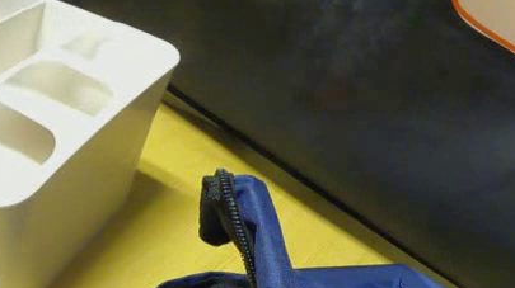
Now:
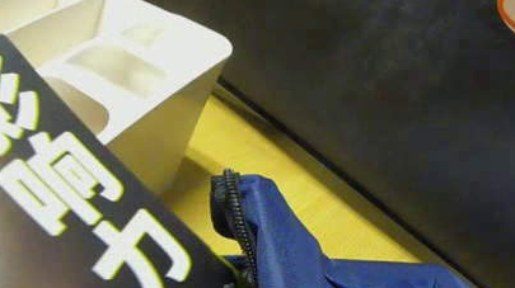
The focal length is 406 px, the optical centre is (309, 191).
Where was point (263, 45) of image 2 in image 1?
[211, 48]
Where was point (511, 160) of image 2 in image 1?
[471, 153]
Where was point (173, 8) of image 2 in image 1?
[115, 16]
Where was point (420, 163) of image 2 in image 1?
[378, 160]
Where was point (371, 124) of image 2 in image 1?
[326, 124]
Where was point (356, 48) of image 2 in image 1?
[306, 48]
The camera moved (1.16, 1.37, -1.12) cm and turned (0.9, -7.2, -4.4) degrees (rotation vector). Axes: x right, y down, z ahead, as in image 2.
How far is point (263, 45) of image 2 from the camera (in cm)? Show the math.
In image 1: (211, 48)
Lens distortion: too large to triangulate
Estimated depth ≈ 53.1 cm
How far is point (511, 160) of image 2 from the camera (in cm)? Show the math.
In image 1: (471, 153)
Lens distortion: too large to triangulate
Estimated depth ≈ 43.4 cm
